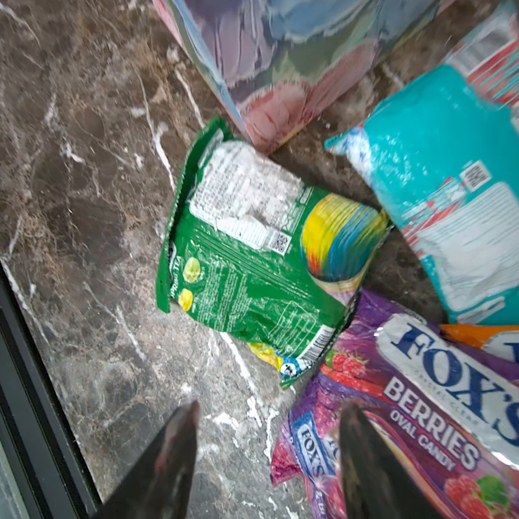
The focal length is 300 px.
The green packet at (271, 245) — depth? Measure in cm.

18.8 cm.

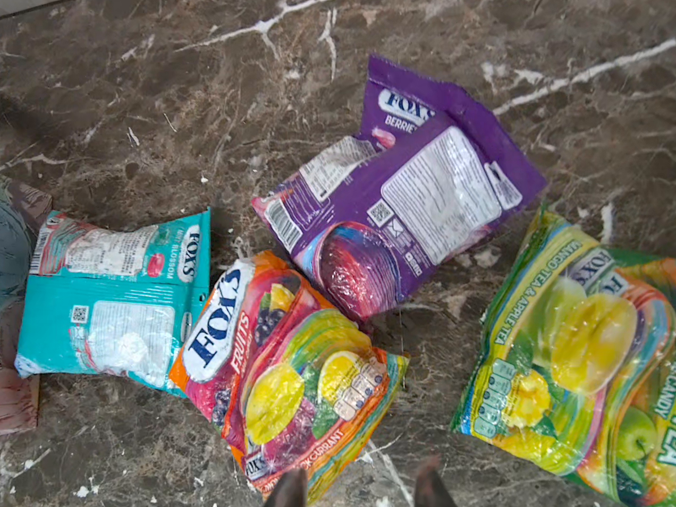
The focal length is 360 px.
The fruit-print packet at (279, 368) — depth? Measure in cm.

20.4 cm.

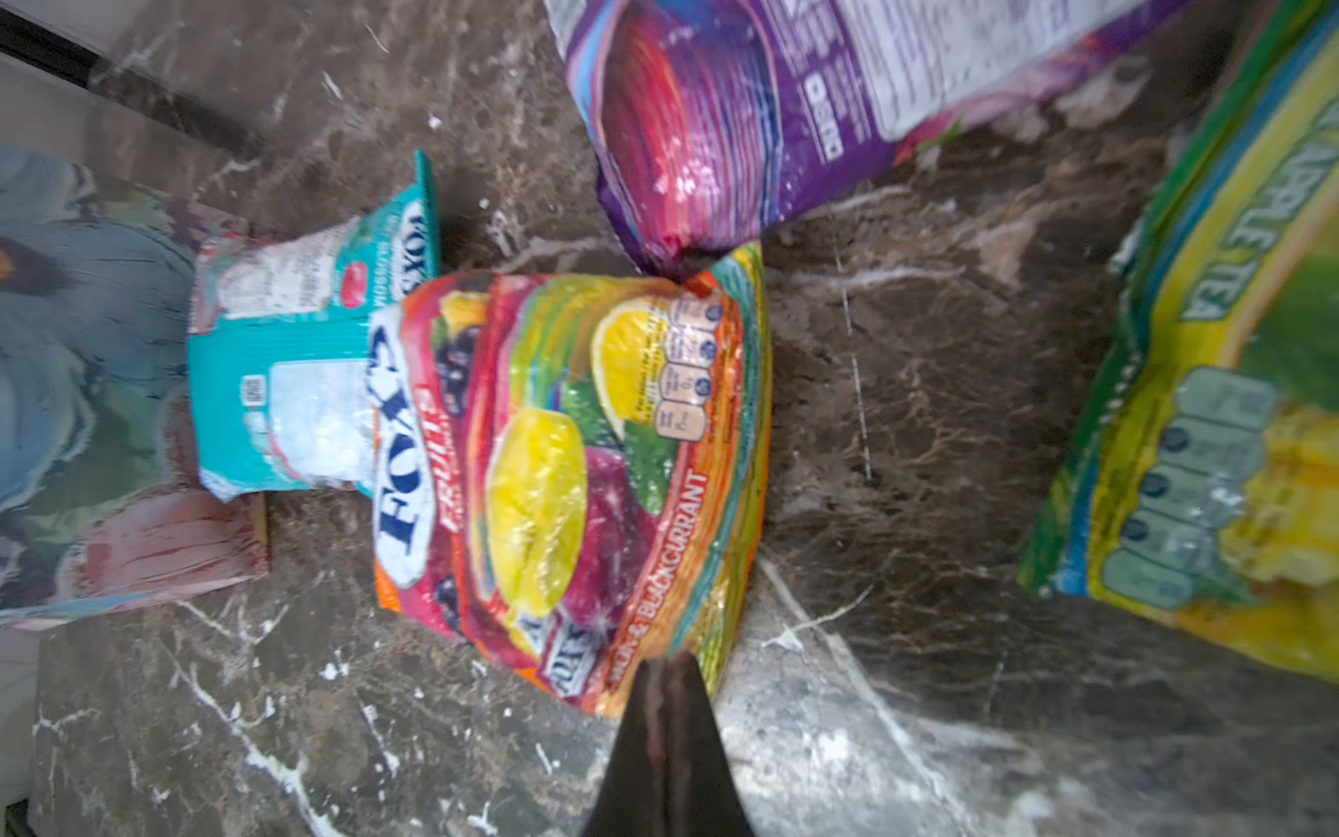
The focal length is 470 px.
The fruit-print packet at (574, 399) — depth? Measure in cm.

11.3 cm.

